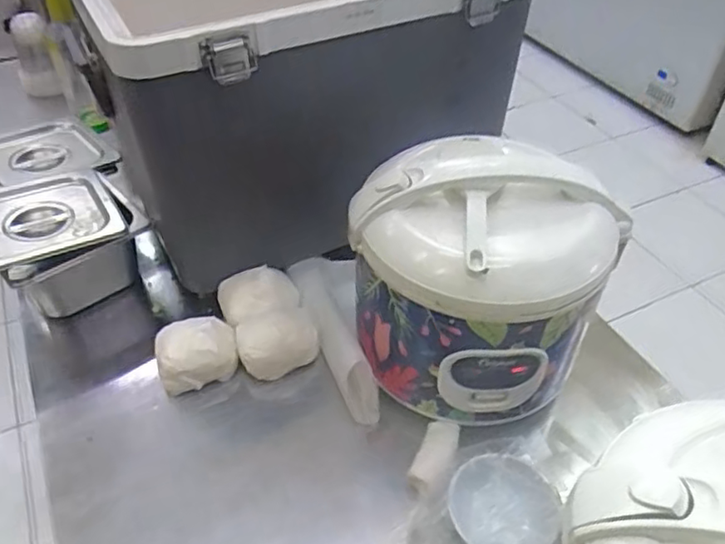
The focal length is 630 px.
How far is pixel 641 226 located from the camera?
190.4cm

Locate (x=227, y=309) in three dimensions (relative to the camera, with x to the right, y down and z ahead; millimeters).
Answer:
(-165, 45, 764)

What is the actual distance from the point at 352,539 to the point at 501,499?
5.73 inches

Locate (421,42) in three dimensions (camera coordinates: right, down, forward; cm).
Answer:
(6.4, -24.9, 67.7)

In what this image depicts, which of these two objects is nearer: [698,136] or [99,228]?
[99,228]

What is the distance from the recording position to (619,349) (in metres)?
0.743

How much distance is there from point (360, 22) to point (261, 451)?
0.461 m

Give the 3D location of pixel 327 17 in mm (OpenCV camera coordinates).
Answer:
(-34, -248, 610)

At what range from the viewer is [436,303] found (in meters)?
0.552

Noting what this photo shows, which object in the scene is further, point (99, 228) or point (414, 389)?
point (99, 228)

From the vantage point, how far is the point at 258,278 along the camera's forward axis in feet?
2.564

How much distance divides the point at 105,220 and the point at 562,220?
530 millimetres

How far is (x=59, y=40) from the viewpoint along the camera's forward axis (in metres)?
1.055

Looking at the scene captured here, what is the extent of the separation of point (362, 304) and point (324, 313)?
9.3 centimetres

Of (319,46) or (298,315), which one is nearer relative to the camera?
(319,46)

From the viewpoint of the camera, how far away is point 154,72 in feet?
1.937

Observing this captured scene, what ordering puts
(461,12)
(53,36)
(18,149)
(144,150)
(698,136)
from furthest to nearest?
(698,136) > (53,36) > (18,149) > (144,150) > (461,12)

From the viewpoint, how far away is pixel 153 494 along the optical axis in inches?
24.87

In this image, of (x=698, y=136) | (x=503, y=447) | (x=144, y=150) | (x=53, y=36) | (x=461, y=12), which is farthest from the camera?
(x=698, y=136)

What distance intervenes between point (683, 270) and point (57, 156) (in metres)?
1.712

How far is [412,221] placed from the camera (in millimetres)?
594

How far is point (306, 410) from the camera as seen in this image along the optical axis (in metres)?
0.715

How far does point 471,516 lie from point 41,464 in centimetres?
43.2
